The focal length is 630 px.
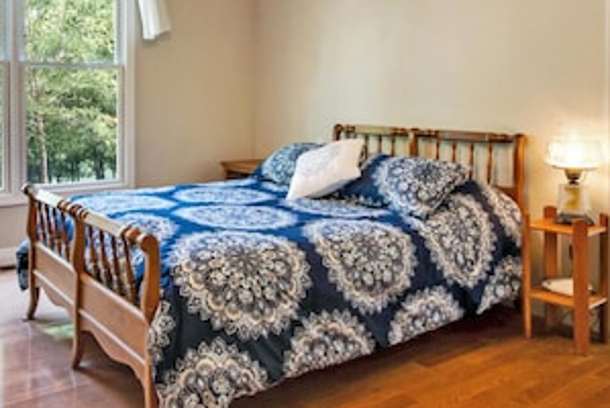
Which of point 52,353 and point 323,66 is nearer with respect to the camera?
point 52,353

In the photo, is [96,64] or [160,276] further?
[96,64]

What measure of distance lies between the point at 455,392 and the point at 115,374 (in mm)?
1448

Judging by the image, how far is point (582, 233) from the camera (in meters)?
3.18

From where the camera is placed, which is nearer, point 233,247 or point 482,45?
point 233,247

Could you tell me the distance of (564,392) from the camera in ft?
9.26

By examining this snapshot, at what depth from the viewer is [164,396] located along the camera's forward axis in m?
2.19

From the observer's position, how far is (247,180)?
4.29 m

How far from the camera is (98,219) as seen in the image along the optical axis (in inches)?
98.9

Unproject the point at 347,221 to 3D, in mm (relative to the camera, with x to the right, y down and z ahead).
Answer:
(190, 69, 3030)

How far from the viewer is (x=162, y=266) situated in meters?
2.27

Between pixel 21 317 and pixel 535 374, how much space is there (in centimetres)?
260

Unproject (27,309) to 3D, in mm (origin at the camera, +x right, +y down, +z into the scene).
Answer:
(-1589, 592, 3544)

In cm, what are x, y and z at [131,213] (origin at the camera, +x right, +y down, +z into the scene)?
(-88, 4, 311)

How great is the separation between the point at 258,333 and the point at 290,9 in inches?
132

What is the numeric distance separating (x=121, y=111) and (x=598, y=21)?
328cm

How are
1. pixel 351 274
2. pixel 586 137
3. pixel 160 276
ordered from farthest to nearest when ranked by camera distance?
pixel 586 137 > pixel 351 274 > pixel 160 276

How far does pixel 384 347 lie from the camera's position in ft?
9.78

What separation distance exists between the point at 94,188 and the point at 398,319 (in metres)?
2.75

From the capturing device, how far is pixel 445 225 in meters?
3.20

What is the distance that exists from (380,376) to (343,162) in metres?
1.22

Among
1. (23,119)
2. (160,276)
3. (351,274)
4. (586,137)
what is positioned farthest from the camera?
(23,119)

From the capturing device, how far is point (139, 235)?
2201 mm
